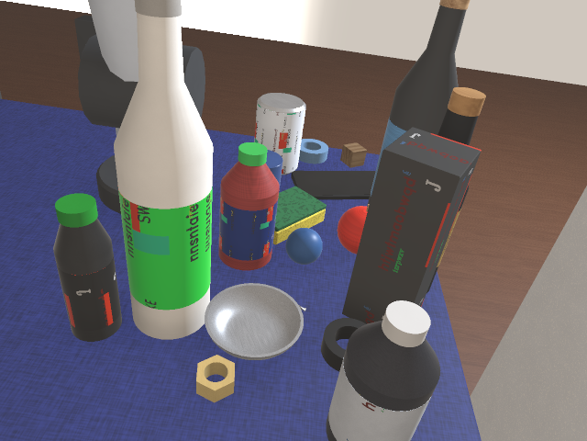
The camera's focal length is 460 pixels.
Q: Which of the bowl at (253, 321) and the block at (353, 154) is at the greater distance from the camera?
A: the block
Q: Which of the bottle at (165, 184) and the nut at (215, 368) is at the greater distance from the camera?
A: the nut
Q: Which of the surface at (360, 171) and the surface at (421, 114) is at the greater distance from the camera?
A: the surface at (360, 171)
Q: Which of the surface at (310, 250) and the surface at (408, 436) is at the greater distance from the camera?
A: the surface at (310, 250)
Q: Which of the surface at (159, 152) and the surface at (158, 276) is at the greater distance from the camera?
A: the surface at (158, 276)
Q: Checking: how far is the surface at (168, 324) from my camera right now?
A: roughly 428 millimetres
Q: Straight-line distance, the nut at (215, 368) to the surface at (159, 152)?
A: roughly 198 millimetres
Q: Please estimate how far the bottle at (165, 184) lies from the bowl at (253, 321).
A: roughly 186 millimetres
